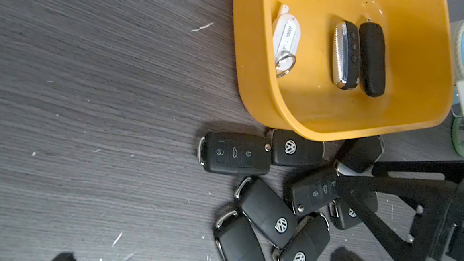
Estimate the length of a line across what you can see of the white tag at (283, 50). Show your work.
Actual span ≈ 5.6 cm
Endpoints: (279, 77), (290, 14)
Apparent span = sqrt((290 - 279)^2 + (77 - 14)^2) = 64 px
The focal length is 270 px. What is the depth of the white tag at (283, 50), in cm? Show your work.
Depth = focal length * actual span / apparent span = 270 * 5.6 / 64 = 23.6 cm
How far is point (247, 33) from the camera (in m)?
0.215
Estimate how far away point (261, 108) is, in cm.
21.6
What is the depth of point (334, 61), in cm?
28.4
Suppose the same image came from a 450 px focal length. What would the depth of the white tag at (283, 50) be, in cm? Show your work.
Depth = focal length * actual span / apparent span = 450 * 5.6 / 64 = 39.4 cm
